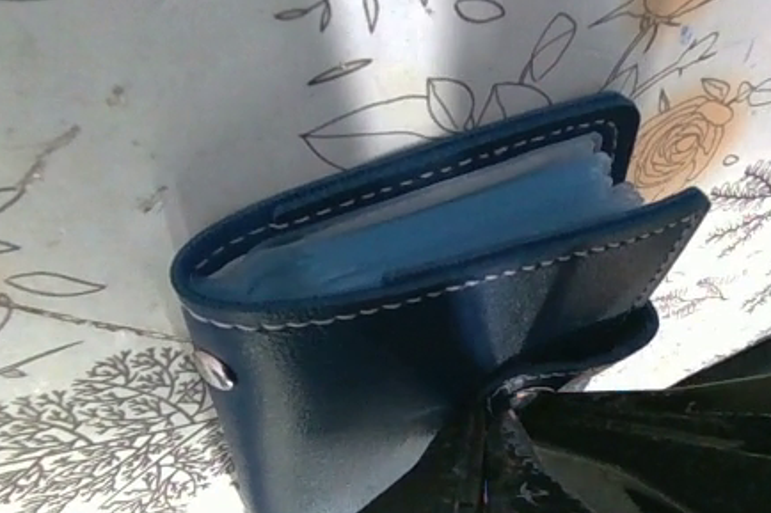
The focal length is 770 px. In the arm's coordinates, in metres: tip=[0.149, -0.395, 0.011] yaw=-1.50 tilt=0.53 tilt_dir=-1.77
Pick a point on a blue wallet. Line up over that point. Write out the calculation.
Blue wallet: pixel (340, 370)
Where the gripper would land: (447, 356)
Offset right in the image ≈ -0.023 m
Offset up in the image ≈ 0.042 m
Image right, in the arm's axes = (cos(yaw), sin(yaw)) = (cos(-1.50), sin(-1.50)) = (0.071, -0.997)
Image up, in the arm's axes = (-sin(yaw), cos(yaw)) = (0.997, 0.071)
Move = offset right · image right + offset up · image up = -0.023 · (0.071, -0.997) + 0.042 · (0.997, 0.071) = (0.040, 0.026) m
Target = tip + move = (0.149, -0.395) + (0.040, 0.026) = (0.189, -0.369) m
Distance to move = √(0.040² + 0.026²) = 0.048 m
Already lined up (within 0.02 m)? 0.048 ≥ 0.02, so no
